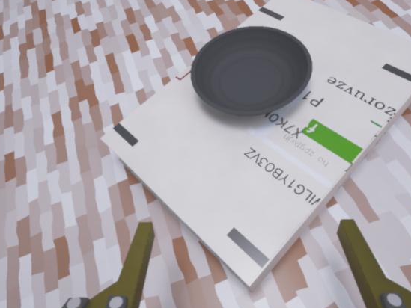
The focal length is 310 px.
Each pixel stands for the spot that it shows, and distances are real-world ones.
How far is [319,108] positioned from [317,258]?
0.323 feet

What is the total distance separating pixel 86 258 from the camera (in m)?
0.220

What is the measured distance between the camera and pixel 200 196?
0.631ft

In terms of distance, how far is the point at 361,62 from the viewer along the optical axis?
0.222m

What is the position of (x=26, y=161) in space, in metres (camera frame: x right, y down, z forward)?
(-0.153, 0.007, 0.273)

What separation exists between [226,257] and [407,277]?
0.110 m

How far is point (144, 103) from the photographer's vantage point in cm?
23.9

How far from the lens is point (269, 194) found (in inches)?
7.28

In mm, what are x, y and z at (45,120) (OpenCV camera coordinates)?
(-148, -32, 294)

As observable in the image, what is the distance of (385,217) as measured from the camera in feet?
0.648

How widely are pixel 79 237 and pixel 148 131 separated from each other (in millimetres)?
92

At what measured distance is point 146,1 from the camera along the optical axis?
36.3 cm

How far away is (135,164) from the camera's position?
212mm

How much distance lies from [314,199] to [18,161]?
0.245 m

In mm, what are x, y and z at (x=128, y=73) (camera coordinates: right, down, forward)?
(-75, -80, 307)

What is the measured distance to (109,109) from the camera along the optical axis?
11.31 inches
